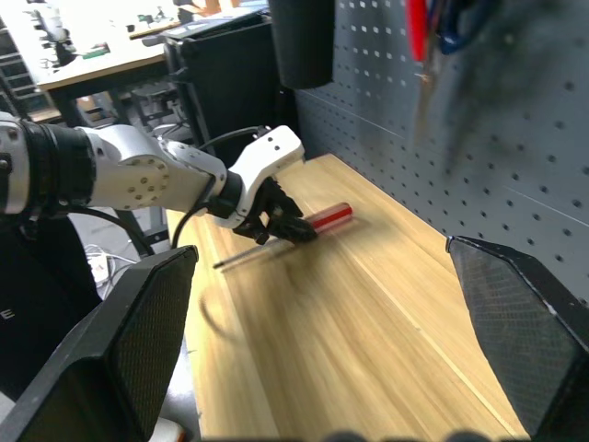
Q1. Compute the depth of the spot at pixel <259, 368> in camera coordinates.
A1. 0.310 metres

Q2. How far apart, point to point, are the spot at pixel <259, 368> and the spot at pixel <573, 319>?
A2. 0.283 metres

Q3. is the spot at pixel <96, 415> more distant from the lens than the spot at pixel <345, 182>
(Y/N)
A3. N

